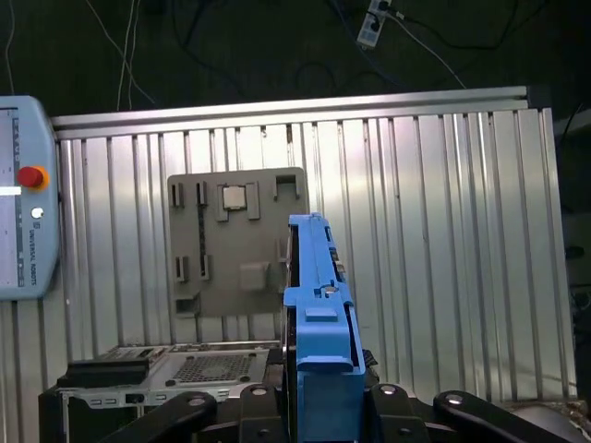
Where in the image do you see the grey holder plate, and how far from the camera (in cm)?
(221, 299), 55.1 cm

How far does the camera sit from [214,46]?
4.625ft

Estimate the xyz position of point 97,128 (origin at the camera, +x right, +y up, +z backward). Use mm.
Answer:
(-304, 151, -565)

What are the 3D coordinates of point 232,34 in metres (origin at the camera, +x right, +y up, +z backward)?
(-0.236, 0.740, -1.409)

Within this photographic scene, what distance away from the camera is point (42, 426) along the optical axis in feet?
1.24

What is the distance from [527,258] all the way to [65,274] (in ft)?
2.36

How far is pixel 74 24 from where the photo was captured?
141.6 centimetres

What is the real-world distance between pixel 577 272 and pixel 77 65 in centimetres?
184.6

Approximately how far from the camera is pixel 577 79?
4.757 ft

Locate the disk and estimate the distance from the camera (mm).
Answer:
[319,295], 145 mm

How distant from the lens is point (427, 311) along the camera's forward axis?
0.56 meters

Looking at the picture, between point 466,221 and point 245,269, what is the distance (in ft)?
1.15

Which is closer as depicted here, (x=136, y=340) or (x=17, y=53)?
(x=136, y=340)

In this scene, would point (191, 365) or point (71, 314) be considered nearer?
point (191, 365)

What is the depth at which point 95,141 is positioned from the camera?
56.4 centimetres

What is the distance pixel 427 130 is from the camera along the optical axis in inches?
22.60

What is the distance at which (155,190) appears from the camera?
0.56 metres

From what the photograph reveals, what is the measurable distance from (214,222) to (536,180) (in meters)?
0.51

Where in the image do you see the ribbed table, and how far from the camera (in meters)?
(443,231), 0.569 meters

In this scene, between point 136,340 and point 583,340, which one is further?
point 583,340
